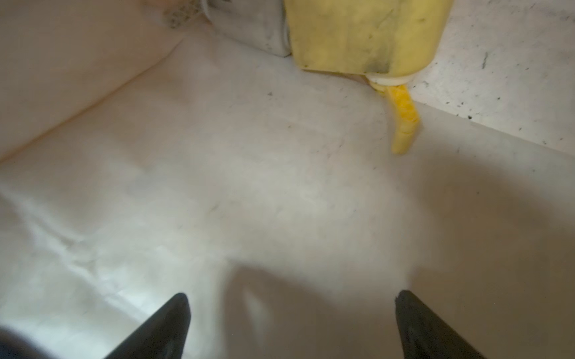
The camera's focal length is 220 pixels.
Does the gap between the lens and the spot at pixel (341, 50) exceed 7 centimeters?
Yes
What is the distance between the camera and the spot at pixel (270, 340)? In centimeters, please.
Its depth is about 11.3 centimeters.
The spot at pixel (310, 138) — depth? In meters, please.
Approximately 0.151 meters.
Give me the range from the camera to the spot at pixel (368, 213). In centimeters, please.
I'd estimate 13.6 centimeters.
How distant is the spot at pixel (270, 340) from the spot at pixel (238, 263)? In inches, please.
Approximately 1.6 inches.
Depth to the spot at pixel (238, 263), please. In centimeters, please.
Roughly 12.6 centimeters.
